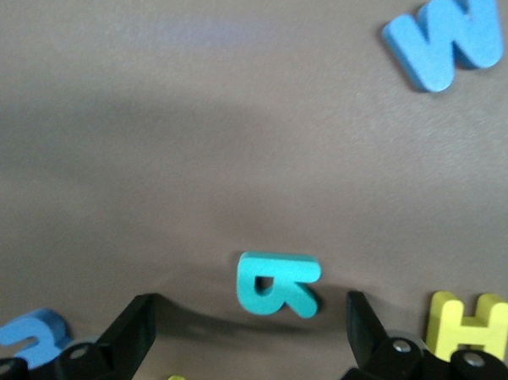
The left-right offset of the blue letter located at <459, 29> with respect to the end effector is 3.1 in right.
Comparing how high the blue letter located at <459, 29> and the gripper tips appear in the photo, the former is higher.
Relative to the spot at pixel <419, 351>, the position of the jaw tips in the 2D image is higher.
